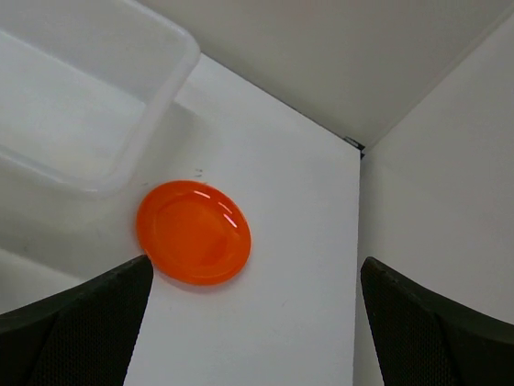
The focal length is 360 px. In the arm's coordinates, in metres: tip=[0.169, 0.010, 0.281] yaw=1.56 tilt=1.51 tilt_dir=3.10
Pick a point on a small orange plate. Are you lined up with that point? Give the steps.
Small orange plate: pixel (193, 231)
Spot straight below the gripper: (135, 384)
Error right in the image: about 0.032 m
Error up in the image: about 0.185 m
Image right, in the arm's axes = (cos(yaw), sin(yaw)) = (cos(1.56), sin(1.56)) = (0.011, 1.000)
Image up, in the arm's axes = (-sin(yaw), cos(yaw)) = (-1.000, 0.011)
Move = error right * image right + error up * image up = 0.032 * (0.011, 1.000) + 0.185 * (-1.000, 0.011) = (-0.185, 0.034) m
New position = tip + move = (0.169, 0.010) + (-0.185, 0.034) = (-0.016, 0.044) m
Distance to move = sqrt((-0.185)^2 + 0.034^2) = 0.188 m
Lined up (within 0.02 m)? 0.188 >= 0.02, so no
